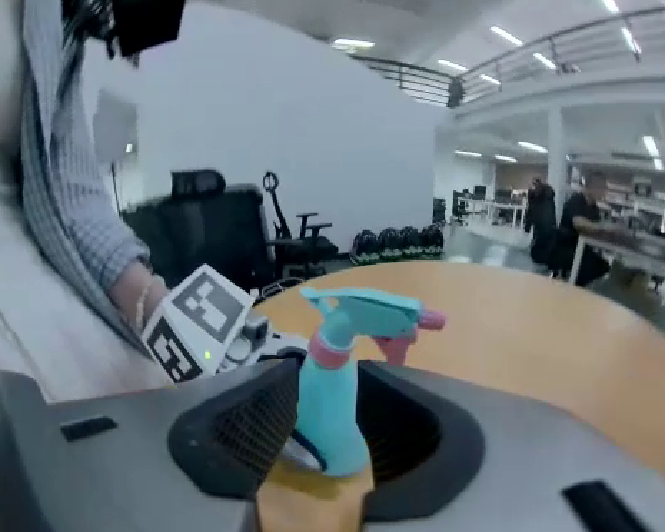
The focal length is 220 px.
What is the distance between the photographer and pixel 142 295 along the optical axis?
0.185 meters

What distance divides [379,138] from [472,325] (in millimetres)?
3041

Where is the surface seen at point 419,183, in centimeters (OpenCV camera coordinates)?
(137.1, -127.4, 310.8)

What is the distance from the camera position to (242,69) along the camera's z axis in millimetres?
1877

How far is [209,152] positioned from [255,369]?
9.153 ft

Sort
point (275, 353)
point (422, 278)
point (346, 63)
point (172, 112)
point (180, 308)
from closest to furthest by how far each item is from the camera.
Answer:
point (180, 308) → point (275, 353) → point (422, 278) → point (172, 112) → point (346, 63)

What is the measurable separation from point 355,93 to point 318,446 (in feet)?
11.095

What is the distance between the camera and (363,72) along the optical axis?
2.365 metres

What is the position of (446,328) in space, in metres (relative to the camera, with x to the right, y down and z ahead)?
(0.222, 0.122, 0.385)

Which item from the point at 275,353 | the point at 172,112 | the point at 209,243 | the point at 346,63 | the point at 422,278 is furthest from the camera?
the point at 346,63

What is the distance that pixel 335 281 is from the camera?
2.007 ft

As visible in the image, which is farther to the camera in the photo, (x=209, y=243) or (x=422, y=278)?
(x=209, y=243)

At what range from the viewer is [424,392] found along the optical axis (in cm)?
7.0

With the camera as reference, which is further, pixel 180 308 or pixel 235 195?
pixel 235 195

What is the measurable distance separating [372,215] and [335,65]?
216.3 cm

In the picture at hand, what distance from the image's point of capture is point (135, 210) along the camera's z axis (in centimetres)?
176.1

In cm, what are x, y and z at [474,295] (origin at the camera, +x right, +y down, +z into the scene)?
(36.0, 7.7, 49.4)

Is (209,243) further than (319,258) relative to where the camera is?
No

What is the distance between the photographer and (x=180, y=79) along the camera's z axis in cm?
167.5

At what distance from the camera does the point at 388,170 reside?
9.476 feet

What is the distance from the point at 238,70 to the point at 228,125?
0.722 metres

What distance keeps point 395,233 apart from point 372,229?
0.338m

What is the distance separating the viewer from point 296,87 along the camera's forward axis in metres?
2.163
